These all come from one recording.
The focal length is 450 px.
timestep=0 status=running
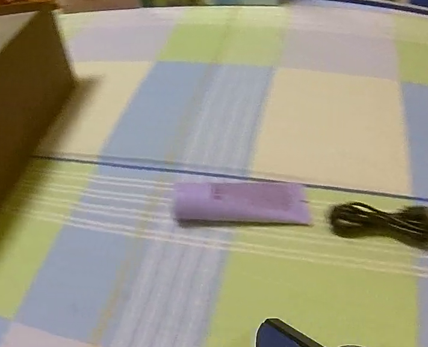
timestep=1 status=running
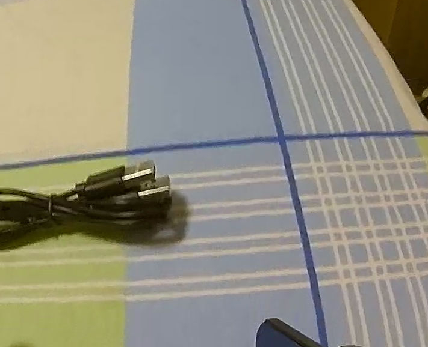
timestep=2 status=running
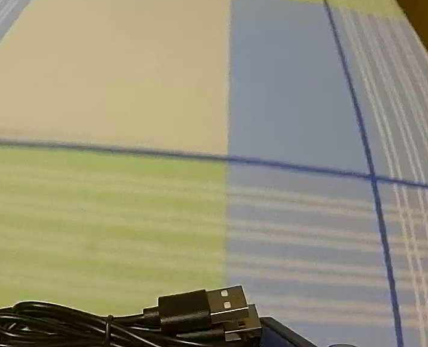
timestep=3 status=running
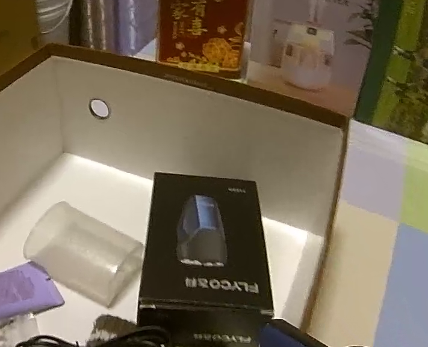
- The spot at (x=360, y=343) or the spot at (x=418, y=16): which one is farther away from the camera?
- the spot at (x=418, y=16)
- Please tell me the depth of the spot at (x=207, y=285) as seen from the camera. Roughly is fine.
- approx. 25cm
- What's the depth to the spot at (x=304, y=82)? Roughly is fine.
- approx. 50cm
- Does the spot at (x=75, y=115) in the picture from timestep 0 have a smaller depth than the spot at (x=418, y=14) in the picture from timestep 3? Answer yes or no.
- no
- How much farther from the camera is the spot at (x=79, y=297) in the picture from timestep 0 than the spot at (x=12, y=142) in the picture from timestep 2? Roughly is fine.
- 11cm
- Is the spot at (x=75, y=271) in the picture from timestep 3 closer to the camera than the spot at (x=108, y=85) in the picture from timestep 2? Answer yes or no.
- no
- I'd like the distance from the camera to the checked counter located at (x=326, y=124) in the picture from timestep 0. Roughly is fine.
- approx. 43cm
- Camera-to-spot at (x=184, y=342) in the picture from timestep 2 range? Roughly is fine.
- approx. 12cm
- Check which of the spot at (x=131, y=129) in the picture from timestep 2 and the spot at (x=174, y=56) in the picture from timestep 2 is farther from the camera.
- the spot at (x=174, y=56) in the picture from timestep 2
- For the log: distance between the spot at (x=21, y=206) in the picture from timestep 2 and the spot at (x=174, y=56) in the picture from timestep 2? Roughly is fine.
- approx. 13cm
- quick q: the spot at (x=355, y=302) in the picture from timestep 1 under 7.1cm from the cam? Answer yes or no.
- no
